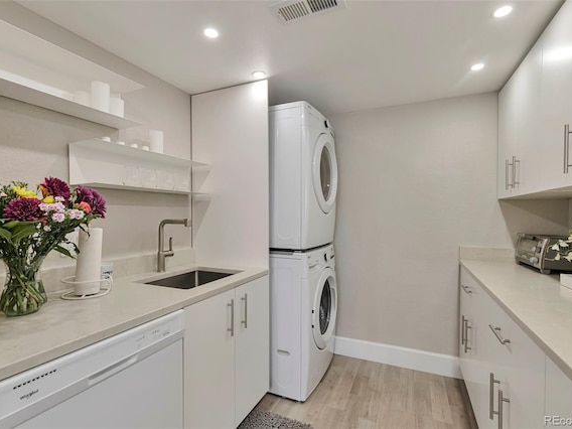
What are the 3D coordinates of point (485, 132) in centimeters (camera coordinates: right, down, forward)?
(154, -63, 231)

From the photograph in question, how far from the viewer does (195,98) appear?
231 cm

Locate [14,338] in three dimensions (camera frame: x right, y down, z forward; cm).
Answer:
(-80, 37, 89)

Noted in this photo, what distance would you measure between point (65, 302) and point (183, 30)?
1.38 meters

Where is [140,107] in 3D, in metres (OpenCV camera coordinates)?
(-0.93, -0.68, 1.91)

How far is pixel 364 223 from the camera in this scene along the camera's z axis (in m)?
2.69

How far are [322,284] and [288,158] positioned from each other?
96 cm

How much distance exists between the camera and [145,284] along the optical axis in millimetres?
1595

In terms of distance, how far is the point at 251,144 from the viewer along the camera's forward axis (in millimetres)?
2083

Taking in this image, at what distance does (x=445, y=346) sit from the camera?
242 cm

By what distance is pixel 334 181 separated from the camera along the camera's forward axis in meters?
2.55

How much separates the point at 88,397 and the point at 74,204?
2.20 ft

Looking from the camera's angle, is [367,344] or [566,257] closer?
[566,257]

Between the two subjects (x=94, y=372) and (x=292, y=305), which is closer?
(x=94, y=372)

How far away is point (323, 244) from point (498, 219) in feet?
4.44

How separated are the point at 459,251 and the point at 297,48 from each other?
76.1 inches

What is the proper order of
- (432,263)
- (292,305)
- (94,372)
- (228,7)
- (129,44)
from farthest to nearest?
(432,263)
(292,305)
(129,44)
(228,7)
(94,372)

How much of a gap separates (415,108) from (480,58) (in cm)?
75

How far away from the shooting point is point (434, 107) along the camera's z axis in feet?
8.04

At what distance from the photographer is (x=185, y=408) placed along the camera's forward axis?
1331 millimetres

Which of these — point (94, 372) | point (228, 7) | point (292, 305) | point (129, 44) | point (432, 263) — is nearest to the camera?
point (94, 372)

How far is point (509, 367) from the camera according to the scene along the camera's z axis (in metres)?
1.15

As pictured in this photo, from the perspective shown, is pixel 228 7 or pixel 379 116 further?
pixel 379 116
